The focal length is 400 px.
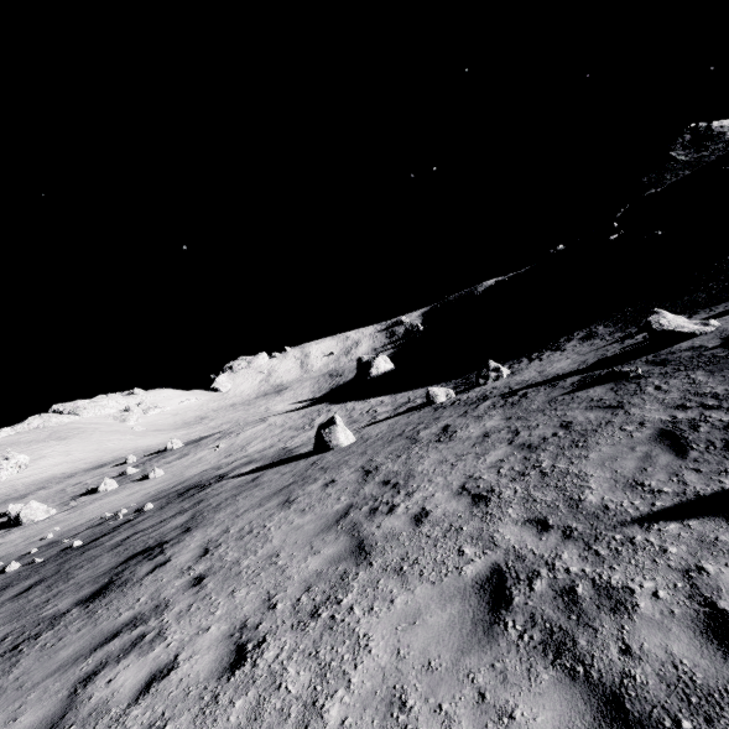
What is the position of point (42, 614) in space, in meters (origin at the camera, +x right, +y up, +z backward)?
(-6.39, -4.99, -7.68)

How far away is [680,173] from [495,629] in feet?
186

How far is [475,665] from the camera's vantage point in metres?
3.48

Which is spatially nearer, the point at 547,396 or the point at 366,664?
the point at 366,664

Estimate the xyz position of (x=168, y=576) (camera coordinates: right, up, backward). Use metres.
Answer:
(-3.80, -4.14, -7.54)

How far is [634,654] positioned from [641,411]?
224 inches

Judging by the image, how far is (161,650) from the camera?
5.16 meters

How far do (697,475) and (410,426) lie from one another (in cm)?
1006

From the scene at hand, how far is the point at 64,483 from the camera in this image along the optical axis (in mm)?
38807

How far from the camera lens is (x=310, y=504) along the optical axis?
29.9 feet

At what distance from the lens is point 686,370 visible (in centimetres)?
894

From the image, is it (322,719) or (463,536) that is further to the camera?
(463,536)

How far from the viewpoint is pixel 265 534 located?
8169mm

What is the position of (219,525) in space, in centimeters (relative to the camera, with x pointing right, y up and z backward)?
(-363, -406, -977)

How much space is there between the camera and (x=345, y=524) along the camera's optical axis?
7.37 meters

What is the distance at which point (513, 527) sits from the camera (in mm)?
5361

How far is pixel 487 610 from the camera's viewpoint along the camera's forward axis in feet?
13.3

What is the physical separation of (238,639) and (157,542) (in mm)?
6623

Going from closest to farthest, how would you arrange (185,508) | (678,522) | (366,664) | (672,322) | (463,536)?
(366,664) → (678,522) → (463,536) → (672,322) → (185,508)

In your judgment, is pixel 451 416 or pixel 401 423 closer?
pixel 451 416

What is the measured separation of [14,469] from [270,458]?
5797 cm

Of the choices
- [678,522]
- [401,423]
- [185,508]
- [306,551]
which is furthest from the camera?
[401,423]

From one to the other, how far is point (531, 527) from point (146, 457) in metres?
44.1
